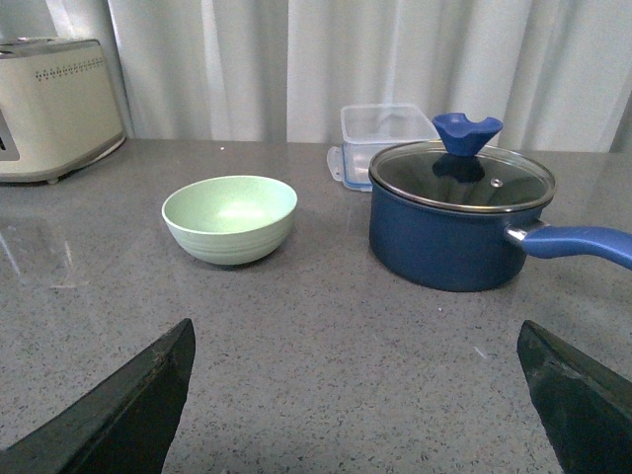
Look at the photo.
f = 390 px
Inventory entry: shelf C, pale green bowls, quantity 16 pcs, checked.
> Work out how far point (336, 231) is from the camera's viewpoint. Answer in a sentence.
By my estimate, point (336, 231) is 45.8cm from the camera.
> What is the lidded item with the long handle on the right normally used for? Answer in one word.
Cooking
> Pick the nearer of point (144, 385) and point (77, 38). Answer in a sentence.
In the comparison between point (144, 385) and point (77, 38), the closer to the camera is point (144, 385).
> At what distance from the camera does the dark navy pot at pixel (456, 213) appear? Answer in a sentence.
By my estimate, the dark navy pot at pixel (456, 213) is 31.1cm from the camera.
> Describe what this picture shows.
A pale green bowl, a dark blue lidded pot, a clear container and part of a cream-coloured appliance sit on a grey speckled surface in front of a white curtain, with two dark gripper fingers at the bottom edge.
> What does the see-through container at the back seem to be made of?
Clear plastic
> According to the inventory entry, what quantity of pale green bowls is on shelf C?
16 pcs
